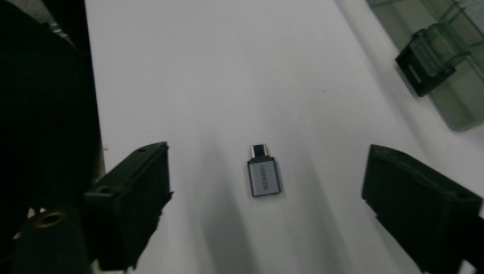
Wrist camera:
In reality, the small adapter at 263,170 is 13 millimeters wide.
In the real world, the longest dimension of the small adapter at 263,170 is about 26 millimeters.
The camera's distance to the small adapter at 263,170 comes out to 124 millimeters.
